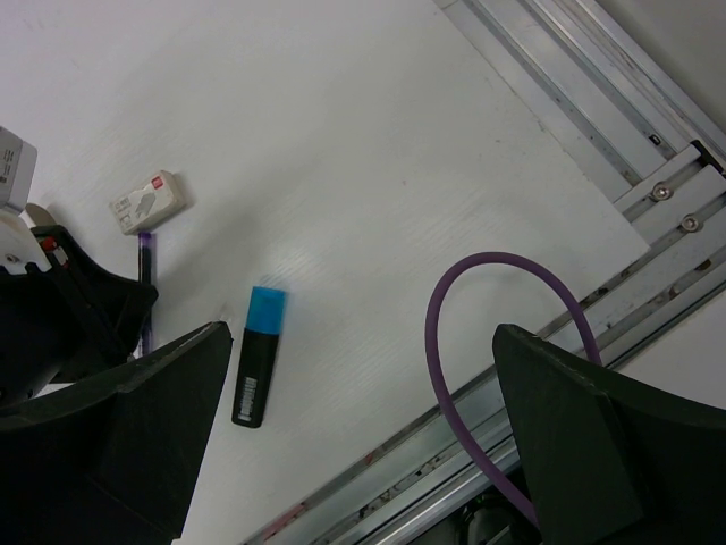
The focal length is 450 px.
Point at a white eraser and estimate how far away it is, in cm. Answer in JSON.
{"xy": [142, 209], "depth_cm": 35.0}
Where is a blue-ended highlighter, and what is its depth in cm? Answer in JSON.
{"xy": [261, 337], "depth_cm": 32.7}
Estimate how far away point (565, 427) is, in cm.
9.5
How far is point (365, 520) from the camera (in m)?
0.33
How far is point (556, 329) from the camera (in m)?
0.31
